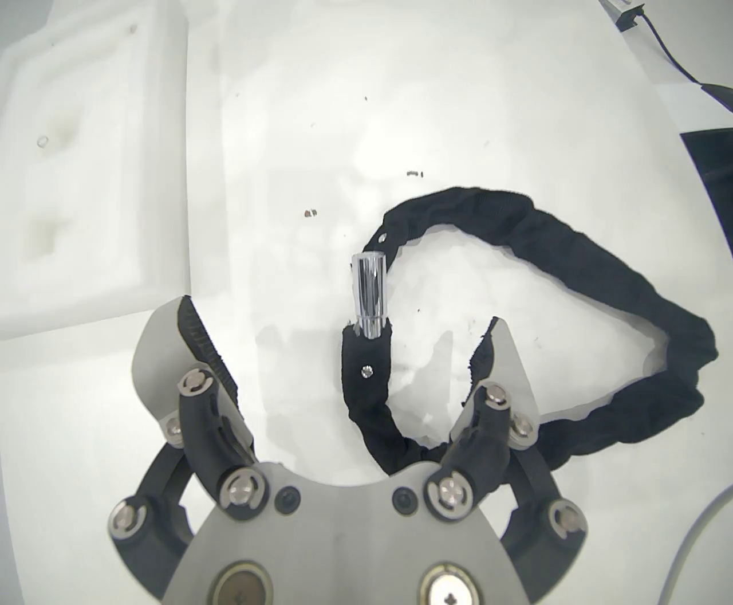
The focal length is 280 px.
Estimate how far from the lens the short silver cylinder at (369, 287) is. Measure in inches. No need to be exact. 6 in
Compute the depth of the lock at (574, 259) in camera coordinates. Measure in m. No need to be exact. 0.16 m
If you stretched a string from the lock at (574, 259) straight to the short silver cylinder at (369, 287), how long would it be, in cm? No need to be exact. 12 cm
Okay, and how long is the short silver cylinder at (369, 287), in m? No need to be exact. 0.05 m
